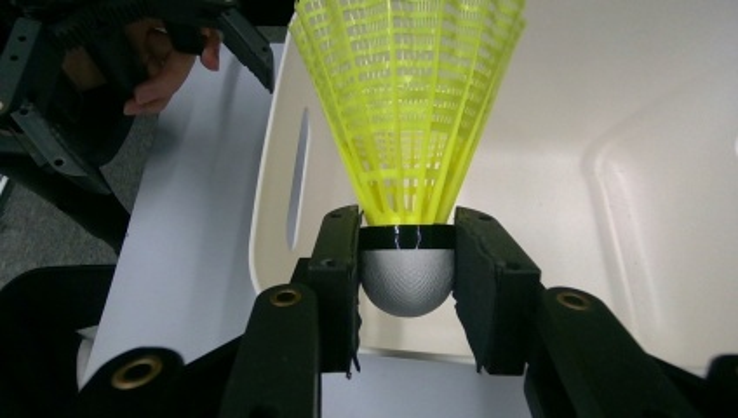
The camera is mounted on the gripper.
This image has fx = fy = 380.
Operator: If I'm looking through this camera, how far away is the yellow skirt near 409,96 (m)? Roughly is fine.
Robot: About 0.09 m.
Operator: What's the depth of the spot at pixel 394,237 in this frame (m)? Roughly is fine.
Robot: 0.09 m from the camera.
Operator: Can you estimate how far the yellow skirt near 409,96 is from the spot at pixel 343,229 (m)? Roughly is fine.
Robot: Around 0.03 m, point to point.
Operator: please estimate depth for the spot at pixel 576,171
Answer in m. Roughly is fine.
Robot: I'd estimate 0.31 m.
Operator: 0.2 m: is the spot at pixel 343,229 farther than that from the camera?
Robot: no
